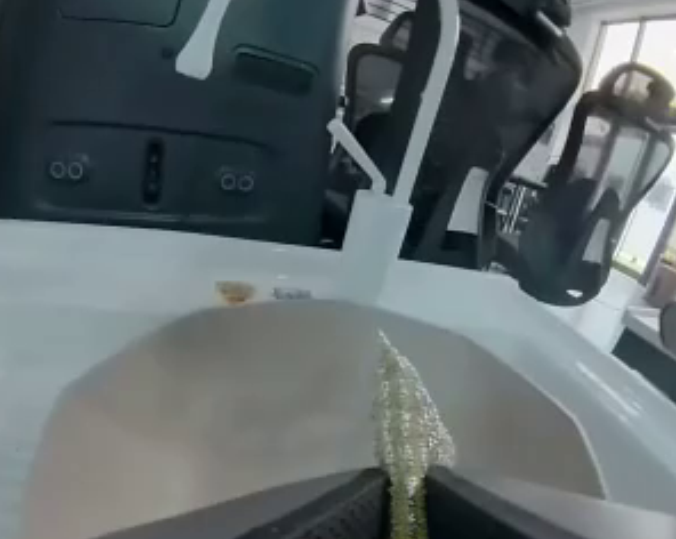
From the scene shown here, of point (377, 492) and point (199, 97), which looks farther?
point (199, 97)

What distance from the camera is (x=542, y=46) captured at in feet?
2.043

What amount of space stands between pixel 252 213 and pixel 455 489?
1.655 feet

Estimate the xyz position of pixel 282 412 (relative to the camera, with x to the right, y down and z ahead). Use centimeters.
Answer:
(-4.9, 11.8, 27.5)

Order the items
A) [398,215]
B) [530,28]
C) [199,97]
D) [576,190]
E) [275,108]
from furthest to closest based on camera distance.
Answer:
[576,190]
[530,28]
[275,108]
[199,97]
[398,215]

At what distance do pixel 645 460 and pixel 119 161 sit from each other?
0.658 m

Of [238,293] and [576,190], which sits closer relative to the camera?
[238,293]

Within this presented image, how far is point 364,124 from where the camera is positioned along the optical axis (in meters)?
1.317

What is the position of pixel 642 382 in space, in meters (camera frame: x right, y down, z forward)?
(0.303, 0.110, 0.250)

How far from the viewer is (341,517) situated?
72 millimetres

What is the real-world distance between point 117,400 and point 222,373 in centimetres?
9.0

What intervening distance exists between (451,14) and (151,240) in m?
0.355

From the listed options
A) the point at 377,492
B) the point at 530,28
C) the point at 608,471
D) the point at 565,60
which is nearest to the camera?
the point at 377,492

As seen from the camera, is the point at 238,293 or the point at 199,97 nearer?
the point at 238,293

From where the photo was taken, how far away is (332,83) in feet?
1.742

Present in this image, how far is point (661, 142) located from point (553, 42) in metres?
0.653

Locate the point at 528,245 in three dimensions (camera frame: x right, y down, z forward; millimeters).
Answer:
(620, -91, 1020)

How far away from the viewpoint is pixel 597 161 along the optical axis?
2.877 feet

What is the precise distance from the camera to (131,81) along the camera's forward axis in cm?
39.7

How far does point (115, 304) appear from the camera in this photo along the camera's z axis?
0.272m

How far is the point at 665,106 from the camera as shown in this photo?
764 mm

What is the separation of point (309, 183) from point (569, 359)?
458mm

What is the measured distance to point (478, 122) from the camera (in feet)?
2.331
